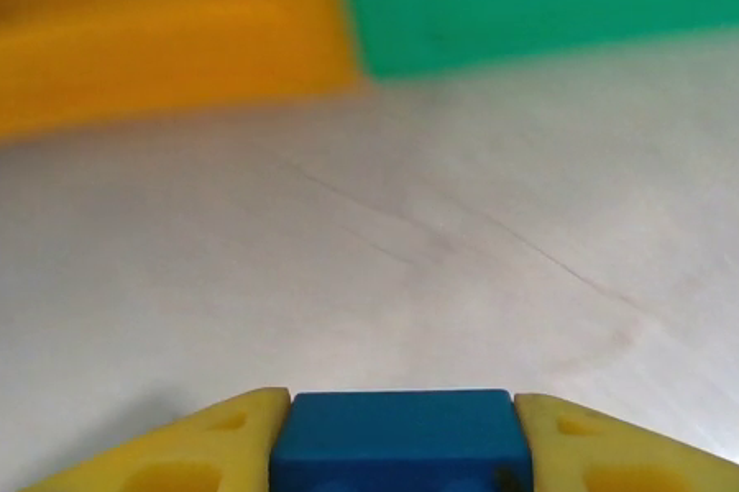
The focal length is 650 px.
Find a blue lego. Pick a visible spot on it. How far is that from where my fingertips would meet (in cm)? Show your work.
Where the fingertips would meet: pixel (404, 430), depth ≈ 9.3 cm
Blue lego: pixel (393, 484), depth ≈ 6.7 cm
Ahead = object depth - fingertip depth = 6.7 - 9.3 = -2.6 cm
Right of the fingertips ≈ -0.1 cm
Down from the fingertips ≈ -0.4 cm
Straight-line distance = √(ahead² + right² + down²) = √((-2.6)² + (-0.1)² + (-0.4)²) = 2.6 cm
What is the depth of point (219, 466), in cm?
6.9
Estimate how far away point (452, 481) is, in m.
0.067
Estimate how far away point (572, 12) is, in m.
0.140
